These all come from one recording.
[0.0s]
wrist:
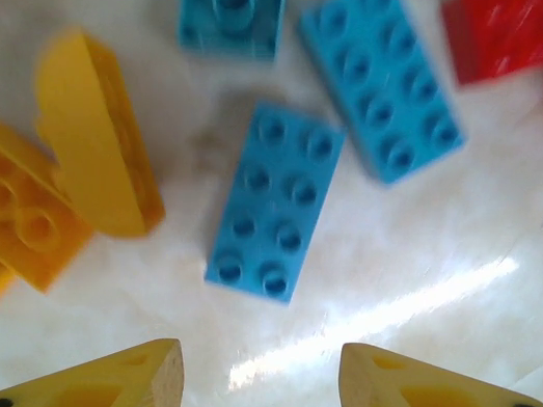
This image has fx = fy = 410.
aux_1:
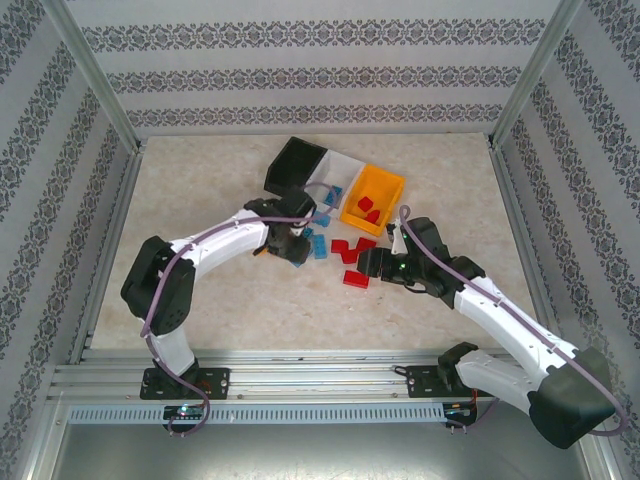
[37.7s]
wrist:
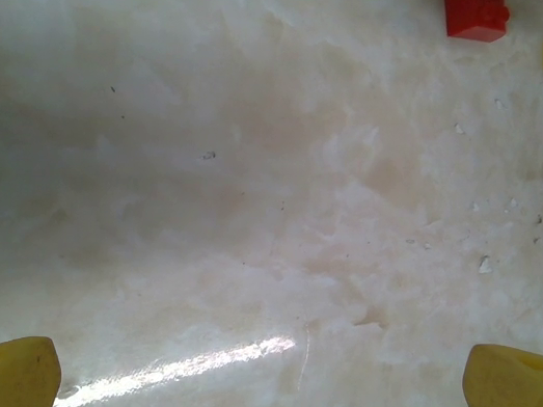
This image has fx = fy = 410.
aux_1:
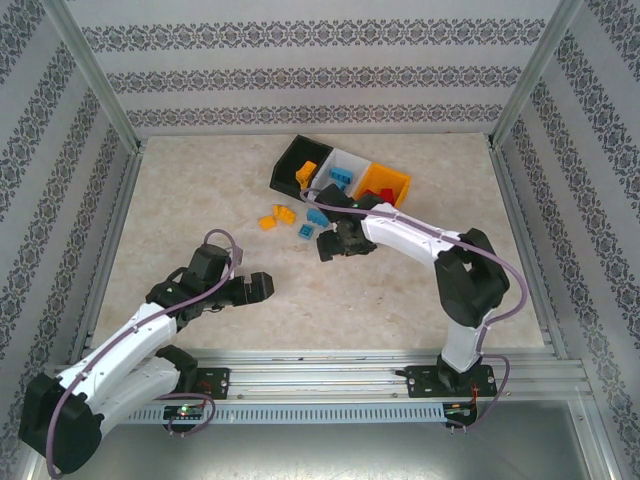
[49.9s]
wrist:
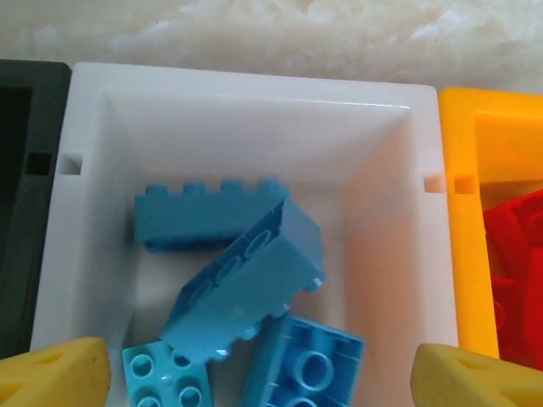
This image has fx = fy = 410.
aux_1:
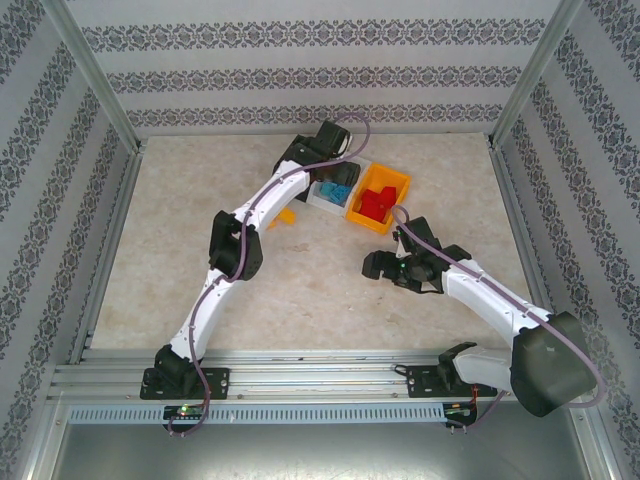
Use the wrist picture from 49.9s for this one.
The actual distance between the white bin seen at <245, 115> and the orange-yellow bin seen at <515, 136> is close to 10.2 cm.
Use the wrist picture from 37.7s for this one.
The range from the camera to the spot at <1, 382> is 7.3 cm.
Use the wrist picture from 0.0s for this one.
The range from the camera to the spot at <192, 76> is 14.8 cm.
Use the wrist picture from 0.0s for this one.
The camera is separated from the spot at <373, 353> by 8.4 cm.
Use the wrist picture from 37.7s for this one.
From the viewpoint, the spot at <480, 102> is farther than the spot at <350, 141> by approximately 6.3 cm.
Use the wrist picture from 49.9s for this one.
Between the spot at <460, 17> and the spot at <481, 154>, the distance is 11.9 cm.
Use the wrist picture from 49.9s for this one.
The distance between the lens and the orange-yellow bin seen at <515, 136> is 15.6 cm.
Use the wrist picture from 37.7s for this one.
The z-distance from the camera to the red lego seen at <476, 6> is 25.1 cm.
